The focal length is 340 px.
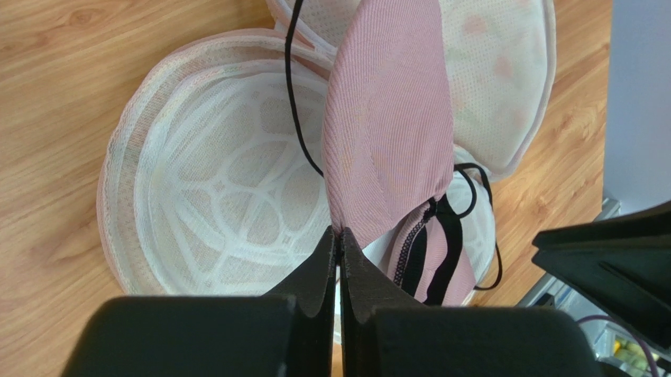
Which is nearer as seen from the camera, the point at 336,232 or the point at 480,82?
the point at 336,232

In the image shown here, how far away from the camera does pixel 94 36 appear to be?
0.150 m

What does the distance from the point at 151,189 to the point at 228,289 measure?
0.076 meters

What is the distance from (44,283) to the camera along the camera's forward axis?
0.163 m

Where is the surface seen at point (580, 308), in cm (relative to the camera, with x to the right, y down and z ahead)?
(40.8, 20.0, 55.7)

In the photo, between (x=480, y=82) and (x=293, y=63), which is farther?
(x=480, y=82)

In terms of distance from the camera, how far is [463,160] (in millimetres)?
285

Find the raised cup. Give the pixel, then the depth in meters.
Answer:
[387, 133], 0.148 meters

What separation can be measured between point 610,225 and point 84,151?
31.0 centimetres

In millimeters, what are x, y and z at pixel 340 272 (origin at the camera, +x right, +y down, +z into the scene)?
(2, 25, 100)

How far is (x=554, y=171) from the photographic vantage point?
0.405 meters

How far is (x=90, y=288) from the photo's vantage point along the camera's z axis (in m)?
0.174

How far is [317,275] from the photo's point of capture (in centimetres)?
9.2

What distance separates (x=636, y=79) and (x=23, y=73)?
0.580 meters

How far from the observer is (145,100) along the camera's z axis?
6.33 inches

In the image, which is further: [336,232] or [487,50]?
[487,50]

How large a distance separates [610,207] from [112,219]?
2.194ft

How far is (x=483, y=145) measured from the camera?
0.296 metres
